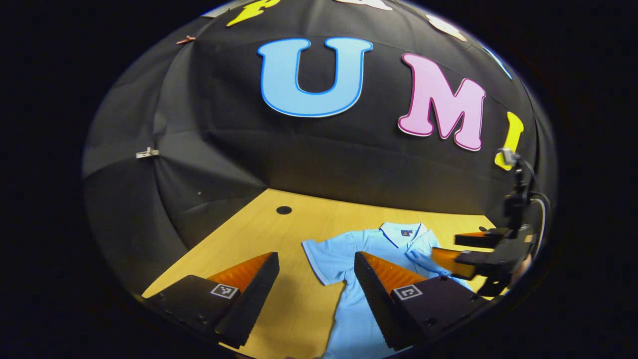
depth of the point at (404, 173)
Tell me briefly. -> It's 453 mm away.
How far off is the point at (396, 177) from whoever took this picture? Tell me briefly. -> Looks like 467 mm.
Estimate how far the point at (382, 285) lies from the point at (404, 173) in the physical scene. Tell me briefly. -> My estimate is 445 mm.
Is the point at (382, 285) more remote from the camera than the point at (380, 197)? Answer yes or no. -> No.
